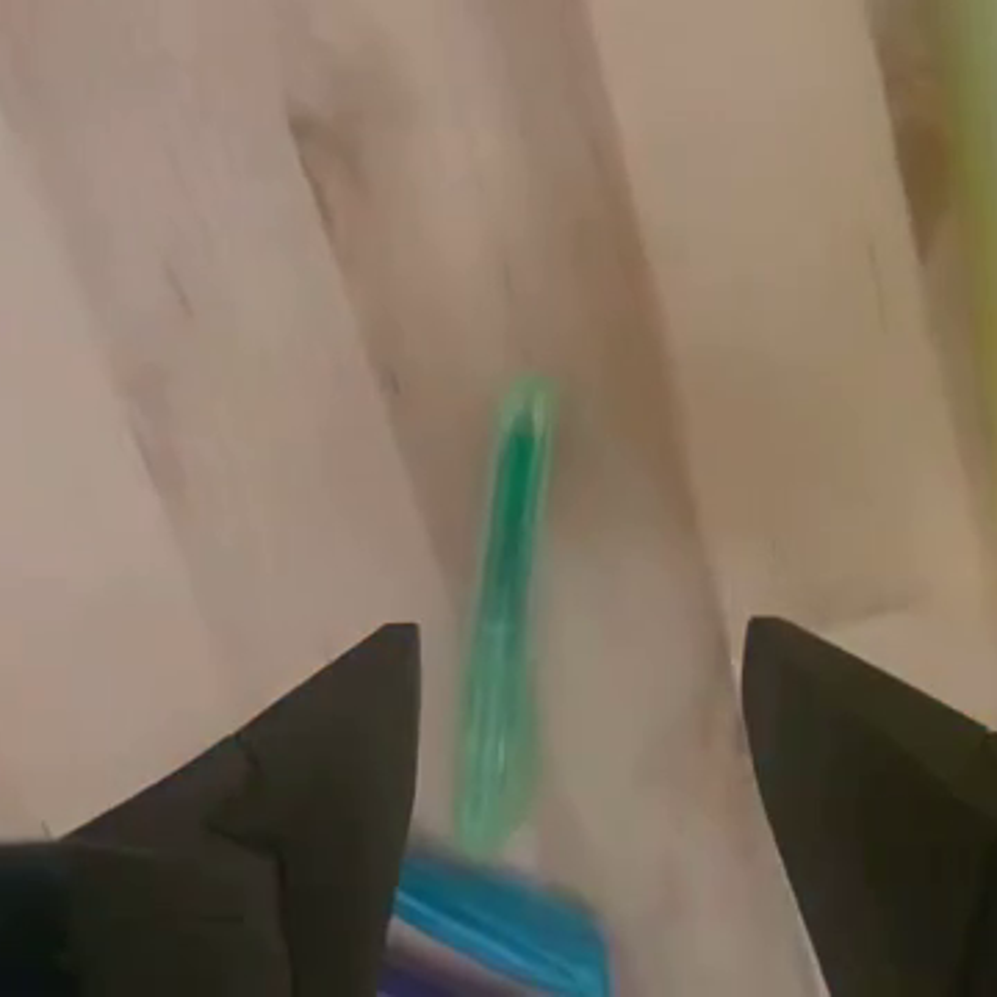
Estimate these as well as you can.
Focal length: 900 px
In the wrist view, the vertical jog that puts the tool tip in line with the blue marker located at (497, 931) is 89 mm down.
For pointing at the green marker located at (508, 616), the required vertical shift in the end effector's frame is down.
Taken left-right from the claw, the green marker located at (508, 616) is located 10 mm left.
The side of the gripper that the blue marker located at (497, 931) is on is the left.
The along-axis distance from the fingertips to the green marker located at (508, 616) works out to 54 mm.
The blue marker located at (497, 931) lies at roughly 182 mm from the camera.
